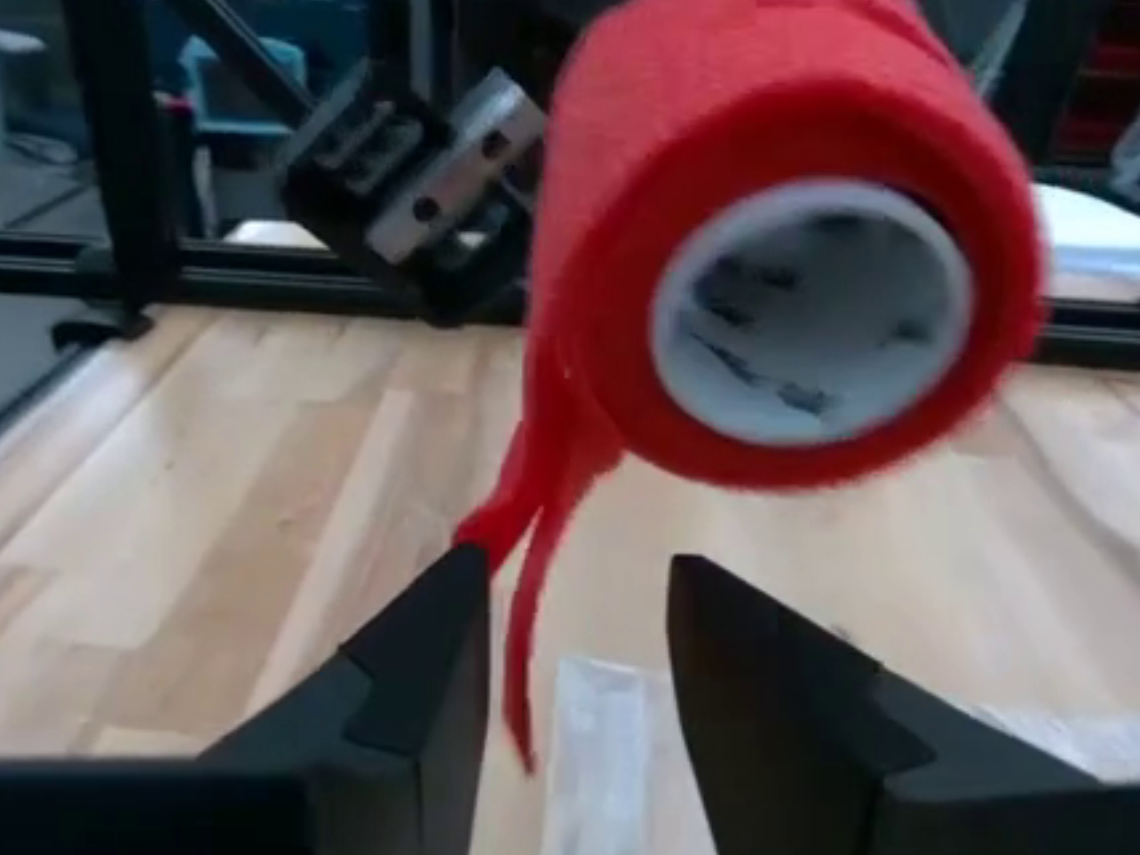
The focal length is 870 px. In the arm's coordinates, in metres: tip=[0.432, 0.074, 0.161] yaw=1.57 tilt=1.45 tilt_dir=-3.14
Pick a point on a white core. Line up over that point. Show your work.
White core: pixel (816, 299)
Where the gripper would land: below the picture
Offset right in the picture: about 0.020 m
Offset up in the picture: about -0.006 m, after correcting for the viewing angle (in raw pixels, the point is above the landing spot)
Picture right, in the arm's axes = (cos(yaw), sin(yaw)) = (cos(1.57), sin(1.57)) = (0.001, 1.000)
Picture up, in the arm's axes = (-sin(yaw), cos(yaw)) = (-1.000, 0.001)
Move = offset right * picture right + offset up * picture up = 0.020 * (0.001, 1.000) + (-0.006) * (-1.000, 0.001) = (0.006, 0.020) m
Target = tip + move = (0.432, 0.074) + (0.006, 0.020) = (0.438, 0.094) m
Distance to move = sqrt(0.006^2 + 0.020^2) = 0.021 m
Lined up to begin with (within 0.02 m)? 0.021 >= 0.02, so no
